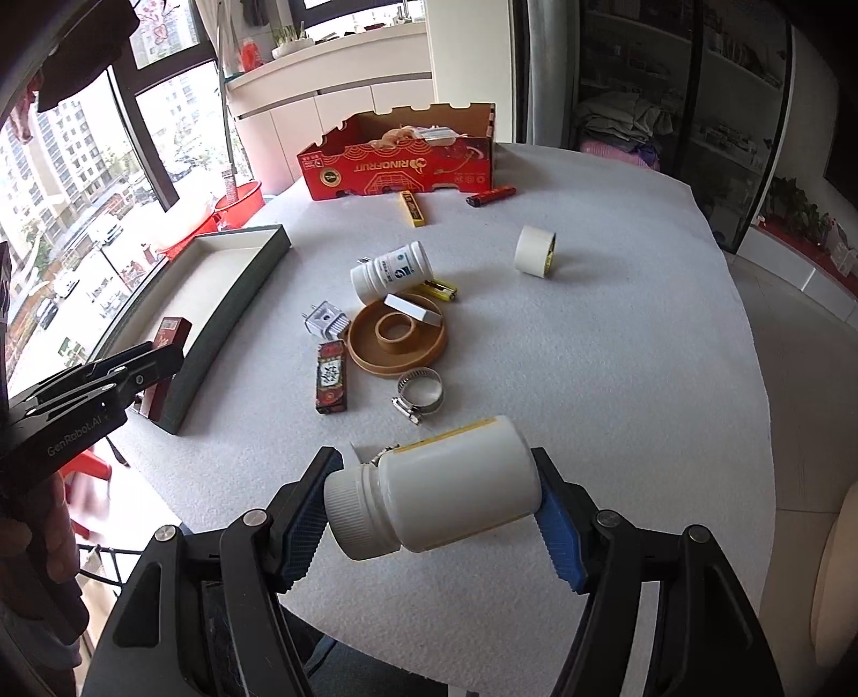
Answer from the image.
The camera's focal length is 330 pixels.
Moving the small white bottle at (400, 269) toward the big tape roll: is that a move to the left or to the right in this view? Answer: right
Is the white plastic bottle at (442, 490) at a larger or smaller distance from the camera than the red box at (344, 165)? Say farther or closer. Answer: closer
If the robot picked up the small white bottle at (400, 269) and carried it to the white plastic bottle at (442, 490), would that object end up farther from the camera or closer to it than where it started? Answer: closer
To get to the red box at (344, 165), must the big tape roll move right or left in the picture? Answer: left
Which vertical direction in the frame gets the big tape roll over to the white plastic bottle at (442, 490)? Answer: down
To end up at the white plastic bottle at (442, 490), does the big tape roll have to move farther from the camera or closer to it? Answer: closer
